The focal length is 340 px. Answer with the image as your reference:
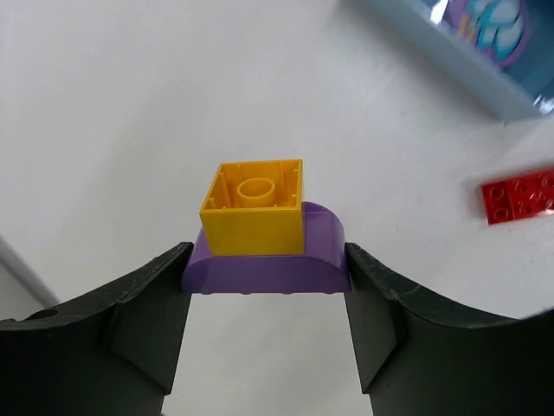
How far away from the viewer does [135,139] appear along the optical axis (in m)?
0.343

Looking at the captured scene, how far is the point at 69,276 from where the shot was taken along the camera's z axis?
15.97 inches

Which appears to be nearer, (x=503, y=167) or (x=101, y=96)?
(x=503, y=167)

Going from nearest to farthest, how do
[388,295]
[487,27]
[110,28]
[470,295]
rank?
[388,295], [487,27], [470,295], [110,28]

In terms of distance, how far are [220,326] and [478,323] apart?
1.062 ft

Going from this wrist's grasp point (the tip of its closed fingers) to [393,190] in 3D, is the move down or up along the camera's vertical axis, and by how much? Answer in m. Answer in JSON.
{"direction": "up", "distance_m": 0.035}

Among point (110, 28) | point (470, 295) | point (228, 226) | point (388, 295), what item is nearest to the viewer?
point (388, 295)

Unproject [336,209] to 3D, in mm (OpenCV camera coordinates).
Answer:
(50, -3, 296)

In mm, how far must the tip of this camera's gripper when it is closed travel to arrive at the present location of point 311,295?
183

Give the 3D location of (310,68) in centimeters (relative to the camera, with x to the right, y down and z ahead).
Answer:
(2.6, -12.0, 28.1)

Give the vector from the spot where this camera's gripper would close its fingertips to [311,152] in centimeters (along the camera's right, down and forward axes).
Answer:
(3.3, -6.9, 14.4)

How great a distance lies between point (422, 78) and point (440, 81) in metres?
0.013

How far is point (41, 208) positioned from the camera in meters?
0.399

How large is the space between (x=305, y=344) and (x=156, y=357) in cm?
25.0

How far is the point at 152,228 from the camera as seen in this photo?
35.7 cm

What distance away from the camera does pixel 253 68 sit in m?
0.295

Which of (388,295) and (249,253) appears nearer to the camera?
(388,295)

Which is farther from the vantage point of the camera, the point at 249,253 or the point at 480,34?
the point at 480,34

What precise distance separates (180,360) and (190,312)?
6.3cm

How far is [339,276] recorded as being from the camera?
0.392ft

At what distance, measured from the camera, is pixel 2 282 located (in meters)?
0.501

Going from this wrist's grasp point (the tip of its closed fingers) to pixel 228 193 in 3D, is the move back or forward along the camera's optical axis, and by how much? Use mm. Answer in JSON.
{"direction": "back", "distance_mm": 18}

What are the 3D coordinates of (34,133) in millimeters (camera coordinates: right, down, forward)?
(-279, -90, 381)

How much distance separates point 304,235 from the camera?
0.126 m

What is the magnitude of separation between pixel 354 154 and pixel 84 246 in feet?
1.051

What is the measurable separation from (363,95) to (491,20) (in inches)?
3.71

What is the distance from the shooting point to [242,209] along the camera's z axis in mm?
109
